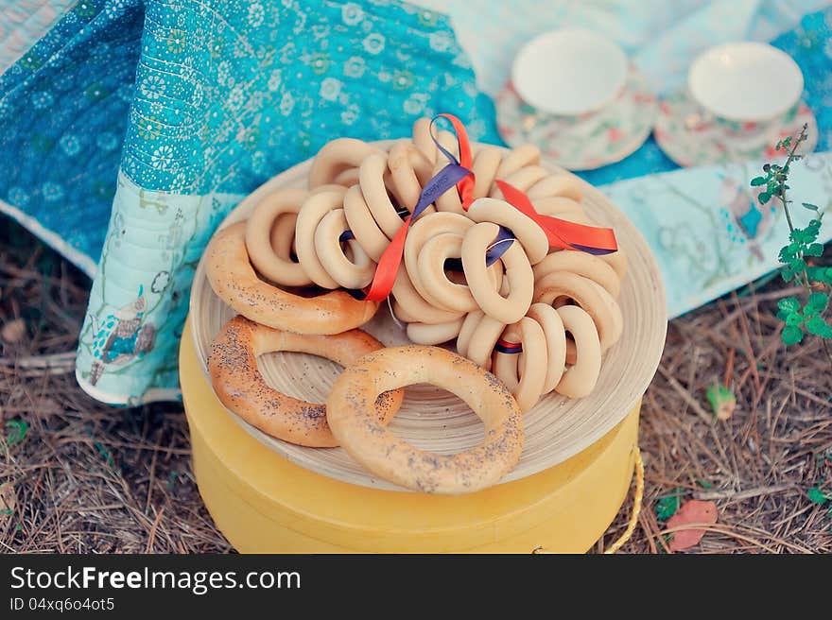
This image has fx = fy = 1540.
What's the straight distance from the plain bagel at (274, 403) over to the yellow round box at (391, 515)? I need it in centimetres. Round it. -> 10 cm
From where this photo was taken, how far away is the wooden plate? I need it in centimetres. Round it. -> 101 cm
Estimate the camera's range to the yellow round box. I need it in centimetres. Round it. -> 97 cm
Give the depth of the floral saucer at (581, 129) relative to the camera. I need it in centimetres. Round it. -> 130 cm
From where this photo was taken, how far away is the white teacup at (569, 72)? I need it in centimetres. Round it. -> 133 cm
